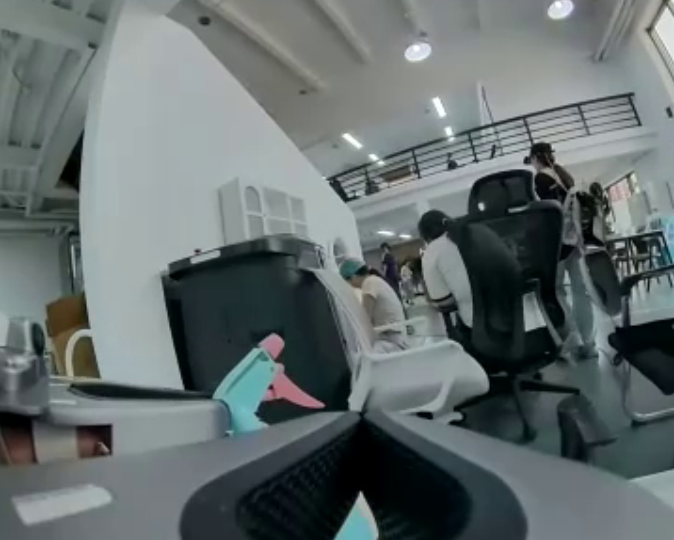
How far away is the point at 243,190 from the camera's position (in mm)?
2336

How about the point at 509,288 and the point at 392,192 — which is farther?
the point at 392,192

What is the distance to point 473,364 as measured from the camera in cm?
86.1

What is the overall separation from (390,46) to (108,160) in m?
5.63

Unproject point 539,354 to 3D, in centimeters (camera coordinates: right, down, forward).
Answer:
(82.0, 34.9, 96.8)

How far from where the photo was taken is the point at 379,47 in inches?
183.20

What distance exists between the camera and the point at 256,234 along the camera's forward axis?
237.4 cm

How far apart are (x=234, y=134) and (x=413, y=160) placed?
398.6 cm

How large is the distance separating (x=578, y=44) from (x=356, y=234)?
17.641ft

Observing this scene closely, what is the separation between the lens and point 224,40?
423.7cm

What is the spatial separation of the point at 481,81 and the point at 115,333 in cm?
608.8

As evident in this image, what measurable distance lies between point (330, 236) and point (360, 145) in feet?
10.78

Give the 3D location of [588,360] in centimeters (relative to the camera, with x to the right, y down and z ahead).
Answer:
(162.8, 59.7, 140.4)

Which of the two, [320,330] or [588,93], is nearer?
[320,330]

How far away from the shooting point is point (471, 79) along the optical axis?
14.368 feet

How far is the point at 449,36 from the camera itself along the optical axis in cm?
410.2

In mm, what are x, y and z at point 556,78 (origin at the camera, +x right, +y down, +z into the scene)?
(3774, -3425, 3586)

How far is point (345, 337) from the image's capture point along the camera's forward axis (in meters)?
1.24

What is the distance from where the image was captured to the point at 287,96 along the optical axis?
5840 millimetres

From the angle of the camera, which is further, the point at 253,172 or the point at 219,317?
the point at 253,172

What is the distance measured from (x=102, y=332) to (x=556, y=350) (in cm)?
168.2

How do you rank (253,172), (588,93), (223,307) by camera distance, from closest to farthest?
(223,307)
(253,172)
(588,93)

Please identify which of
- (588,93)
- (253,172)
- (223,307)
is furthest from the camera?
(588,93)
